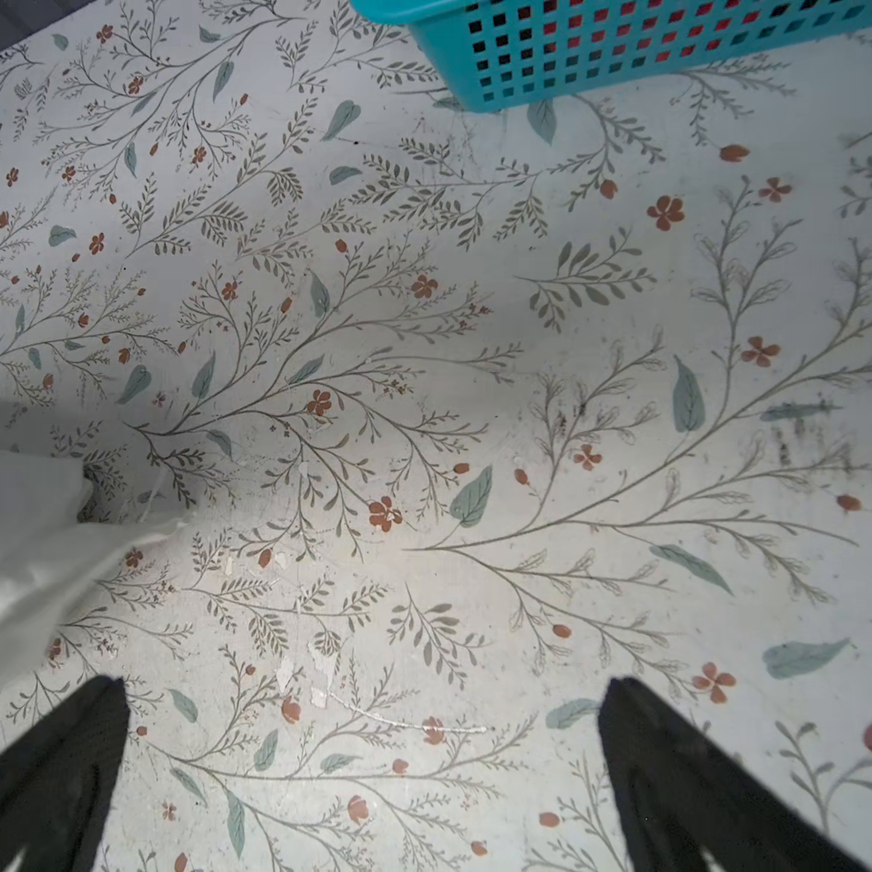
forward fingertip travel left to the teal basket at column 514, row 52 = 223 millimetres
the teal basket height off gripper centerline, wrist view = 132 millimetres up
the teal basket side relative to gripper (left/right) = right
